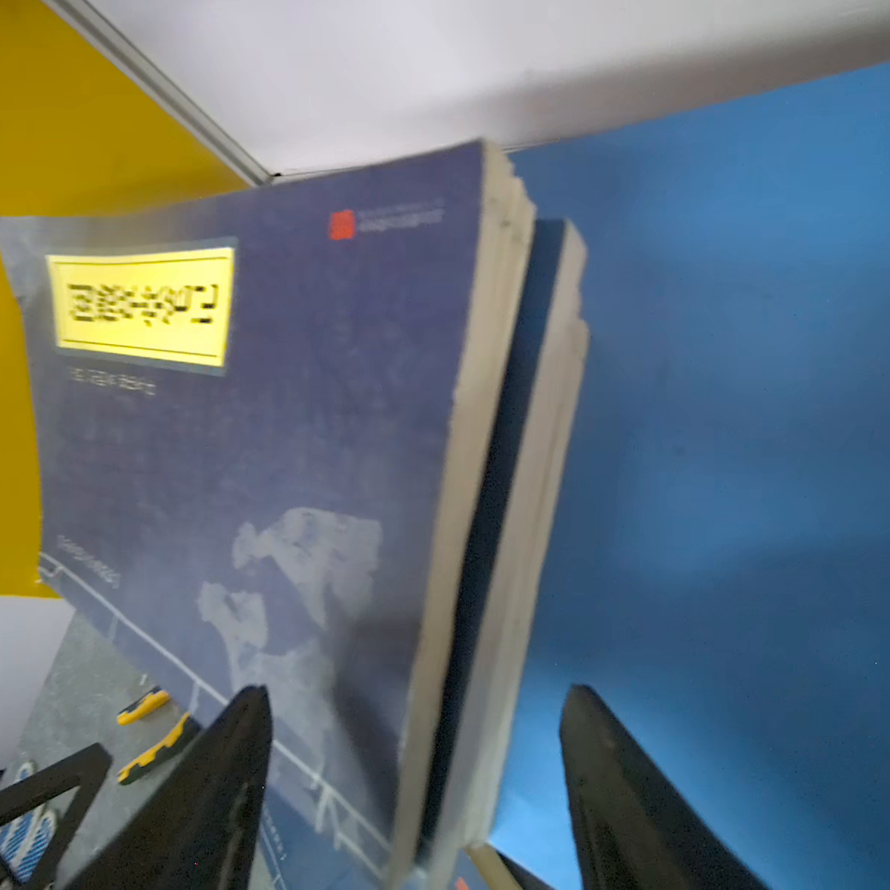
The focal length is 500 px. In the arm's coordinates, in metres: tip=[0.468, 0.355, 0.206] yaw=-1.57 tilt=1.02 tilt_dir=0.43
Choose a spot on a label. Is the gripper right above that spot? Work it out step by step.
Label: pixel (146, 304)
Spot straight below the gripper: (406, 714)
Error right in the image ≈ -0.071 m
Error up in the image ≈ 0.098 m
Image right, in the arm's axes = (cos(yaw), sin(yaw)) = (cos(-1.57), sin(-1.57)) = (0.001, -1.000)
Image up, in the arm's axes = (-sin(yaw), cos(yaw)) = (1.000, 0.001)
Move = error right × image right + error up × image up = -0.071 × (0.001, -1.000) + 0.098 × (1.000, 0.001) = (0.098, 0.071) m
Target = tip + move = (0.468, 0.355) + (0.098, 0.071) = (0.566, 0.426) m
Distance to move = √(0.098² + 0.071²) = 0.121 m
Lined up (within 0.02 m)? 0.121 ≥ 0.02, so no
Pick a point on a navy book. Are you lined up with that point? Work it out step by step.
Navy book: pixel (269, 338)
Spot straight below the gripper: (406, 714)
Error right in the image ≈ -0.021 m
Error up in the image ≈ 0.072 m
Image right, in the arm's axes = (cos(yaw), sin(yaw)) = (cos(-1.57), sin(-1.57)) = (0.001, -1.000)
Image up, in the arm's axes = (-sin(yaw), cos(yaw)) = (1.000, 0.001)
Move = error right × image right + error up × image up = -0.021 × (0.001, -1.000) + 0.072 × (1.000, 0.001) = (0.072, 0.021) m
Target = tip + move = (0.468, 0.355) + (0.072, 0.021) = (0.540, 0.376) m
Distance to move = √(0.072² + 0.021²) = 0.075 m
Lined up (within 0.02 m)? 0.075 ≥ 0.02, so no
